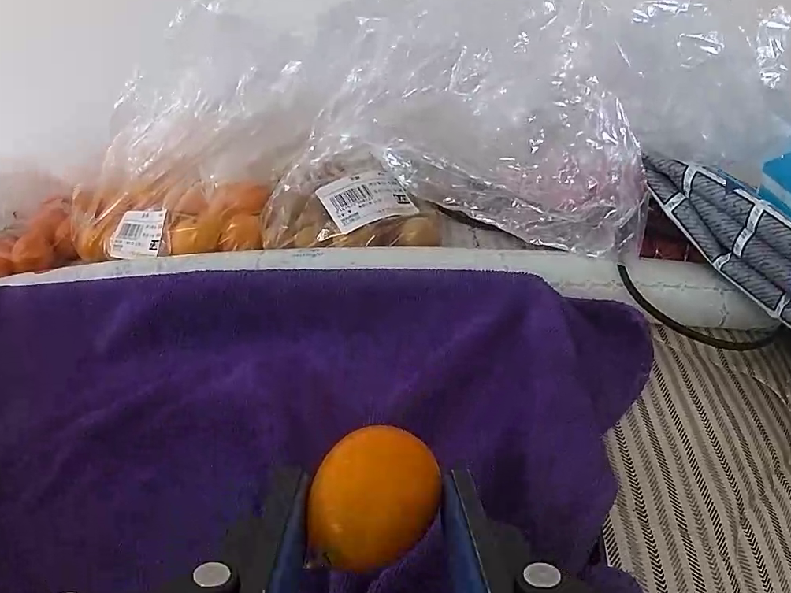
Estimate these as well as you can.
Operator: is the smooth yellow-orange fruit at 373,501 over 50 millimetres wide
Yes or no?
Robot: No.
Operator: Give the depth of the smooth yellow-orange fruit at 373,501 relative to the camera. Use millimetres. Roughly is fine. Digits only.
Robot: 101
